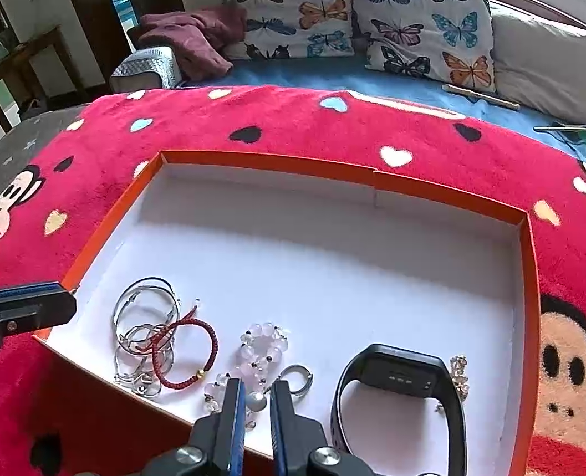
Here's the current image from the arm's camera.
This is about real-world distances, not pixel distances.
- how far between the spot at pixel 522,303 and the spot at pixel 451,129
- around 0.214 m
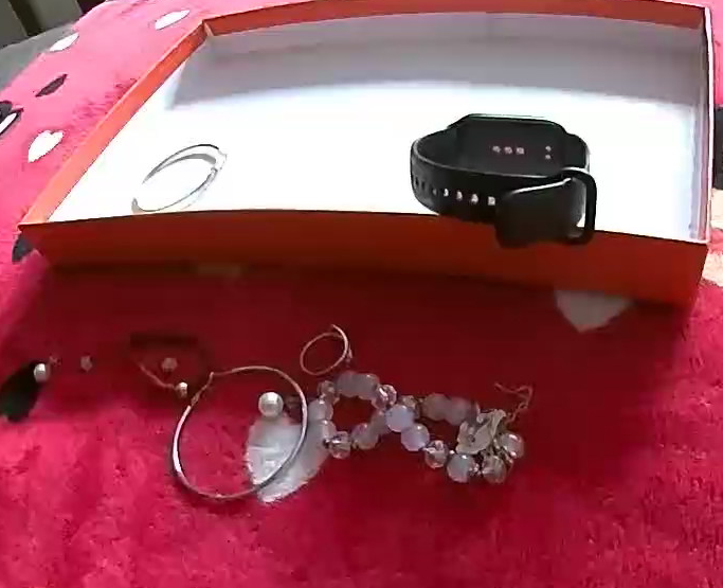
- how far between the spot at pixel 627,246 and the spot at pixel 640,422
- around 0.053 m
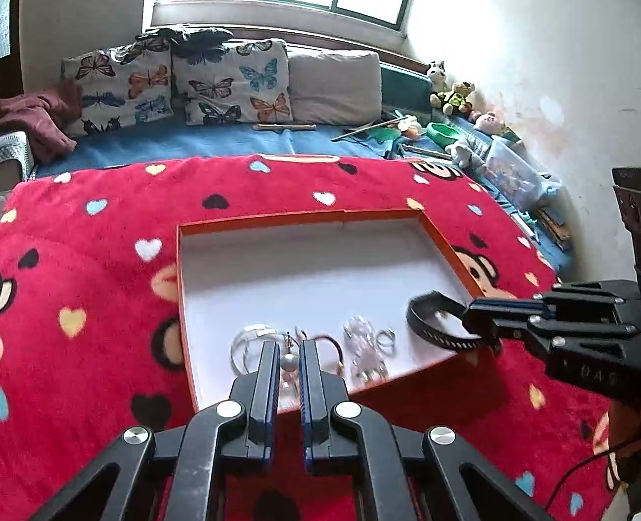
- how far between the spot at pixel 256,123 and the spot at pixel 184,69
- around 0.480 m
